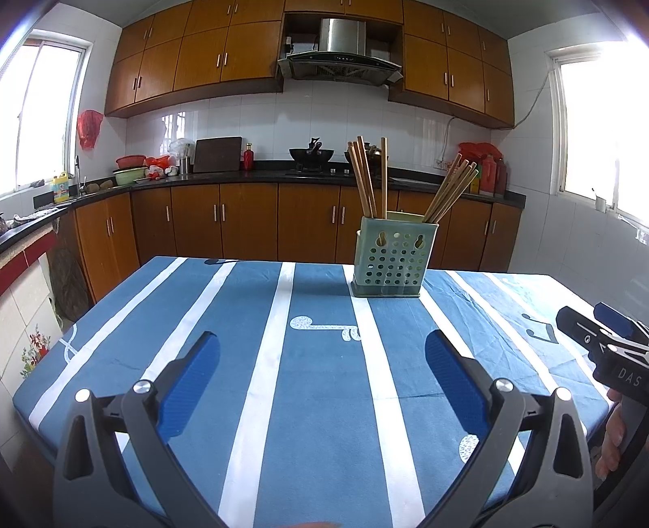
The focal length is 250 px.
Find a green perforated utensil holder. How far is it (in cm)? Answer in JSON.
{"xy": [393, 248], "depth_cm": 40.3}
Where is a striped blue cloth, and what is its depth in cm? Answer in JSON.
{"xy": [323, 415], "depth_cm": 21.4}
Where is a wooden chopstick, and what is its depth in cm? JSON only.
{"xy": [357, 167], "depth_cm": 32.2}
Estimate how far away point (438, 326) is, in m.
0.361
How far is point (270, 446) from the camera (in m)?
0.174
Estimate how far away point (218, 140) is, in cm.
177.6
